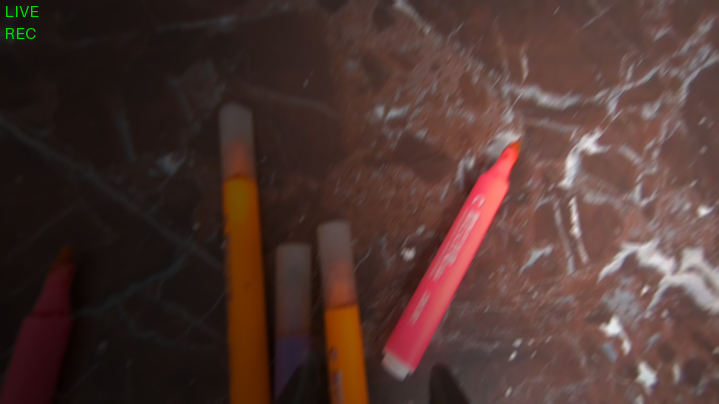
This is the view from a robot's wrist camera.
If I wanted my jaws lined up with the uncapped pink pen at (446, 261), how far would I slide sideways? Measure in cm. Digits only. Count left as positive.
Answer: -3.5
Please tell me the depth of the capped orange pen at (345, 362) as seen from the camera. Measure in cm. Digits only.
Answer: 14.2
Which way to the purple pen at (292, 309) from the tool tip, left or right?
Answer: left
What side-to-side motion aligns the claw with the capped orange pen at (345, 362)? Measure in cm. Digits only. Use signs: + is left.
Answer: 1.0
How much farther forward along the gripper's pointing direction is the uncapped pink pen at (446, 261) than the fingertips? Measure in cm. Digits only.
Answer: 6.3
